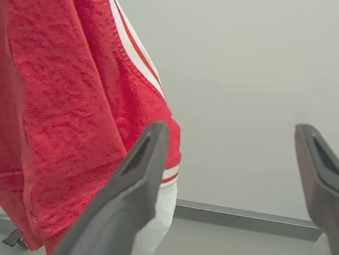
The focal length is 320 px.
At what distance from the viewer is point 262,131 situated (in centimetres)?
65.0

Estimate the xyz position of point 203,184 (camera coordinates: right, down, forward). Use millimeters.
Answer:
(80, 132, 747)

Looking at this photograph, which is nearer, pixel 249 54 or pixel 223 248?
pixel 249 54

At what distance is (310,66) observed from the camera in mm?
563

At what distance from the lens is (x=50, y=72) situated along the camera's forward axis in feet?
0.427

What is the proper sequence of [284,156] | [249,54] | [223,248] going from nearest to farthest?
[249,54] → [284,156] → [223,248]

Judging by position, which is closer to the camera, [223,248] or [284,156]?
[284,156]

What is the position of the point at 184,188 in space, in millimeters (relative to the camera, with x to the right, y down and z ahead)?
(39, 144, 763)

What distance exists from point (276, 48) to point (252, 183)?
1.022 ft

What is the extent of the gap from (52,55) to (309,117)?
57.7cm

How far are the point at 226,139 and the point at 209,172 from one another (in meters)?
0.095

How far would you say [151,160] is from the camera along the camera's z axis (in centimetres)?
9.5

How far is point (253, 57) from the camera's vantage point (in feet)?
1.921

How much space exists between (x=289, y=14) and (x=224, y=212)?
1.553 ft

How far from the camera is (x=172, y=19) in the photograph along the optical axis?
59.5cm

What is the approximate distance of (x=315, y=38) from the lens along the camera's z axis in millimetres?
539

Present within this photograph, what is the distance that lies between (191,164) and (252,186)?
0.485ft

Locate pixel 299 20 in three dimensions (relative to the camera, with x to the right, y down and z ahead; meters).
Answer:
(0.233, -0.191, 0.533)

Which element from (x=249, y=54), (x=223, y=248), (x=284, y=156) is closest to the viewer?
(x=249, y=54)

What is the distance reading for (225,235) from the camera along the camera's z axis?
2.578 ft

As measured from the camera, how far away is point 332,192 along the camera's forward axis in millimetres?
74

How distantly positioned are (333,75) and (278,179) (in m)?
0.258
